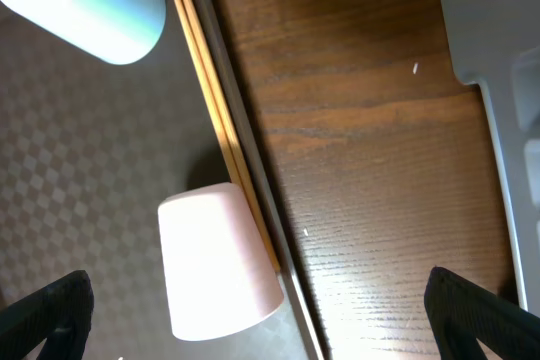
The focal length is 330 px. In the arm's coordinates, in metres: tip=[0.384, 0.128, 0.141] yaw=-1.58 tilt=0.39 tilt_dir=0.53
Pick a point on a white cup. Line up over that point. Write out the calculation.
White cup: pixel (214, 262)
Spot straight below the gripper: (303, 205)
Error right in the image ~ -0.047 m
Error up in the image ~ -0.024 m
Image right, in the arm's axes = (cos(yaw), sin(yaw)) = (cos(-1.58), sin(-1.58)) = (-0.009, -1.000)
Image up, in the arm's axes = (-sin(yaw), cos(yaw)) = (1.000, -0.009)
Move = error right * image right + error up * image up = -0.047 * (-0.009, -1.000) + (-0.024) * (1.000, -0.009) = (-0.024, 0.047) m
Goal = tip + move = (0.384, 0.128) + (-0.024, 0.047) = (0.360, 0.175) m
Length of the move = sqrt((-0.024)**2 + 0.047**2) = 0.053 m
Already lined up (within 0.02 m)? 0.053 >= 0.02, so no
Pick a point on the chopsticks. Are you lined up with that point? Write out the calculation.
Chopsticks: pixel (216, 119)
Spot straight below the gripper: (303, 205)
Error right in the image ~ -0.066 m
Error up in the image ~ 0.064 m
Image right, in the arm's axes = (cos(yaw), sin(yaw)) = (cos(-1.58), sin(-1.58)) = (-0.009, -1.000)
Image up, in the arm's axes = (-sin(yaw), cos(yaw)) = (1.000, -0.009)
Move = error right * image right + error up * image up = -0.066 * (-0.009, -1.000) + 0.064 * (1.000, -0.009) = (0.065, 0.065) m
Goal = tip + move = (0.384, 0.128) + (0.065, 0.065) = (0.449, 0.193) m
Length of the move = sqrt(0.065**2 + 0.065**2) = 0.092 m
Lined up (within 0.02 m)? 0.092 >= 0.02, so no
